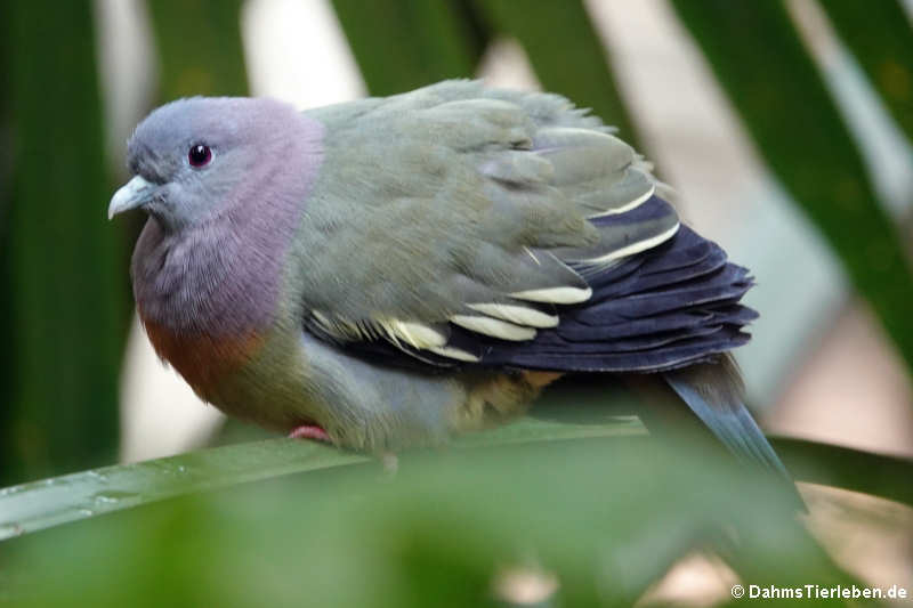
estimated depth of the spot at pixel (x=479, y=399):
605 mm.
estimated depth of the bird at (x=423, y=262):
585 mm.
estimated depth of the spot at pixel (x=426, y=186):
596 mm.
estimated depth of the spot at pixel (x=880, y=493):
471 mm.
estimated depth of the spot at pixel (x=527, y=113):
619 mm.
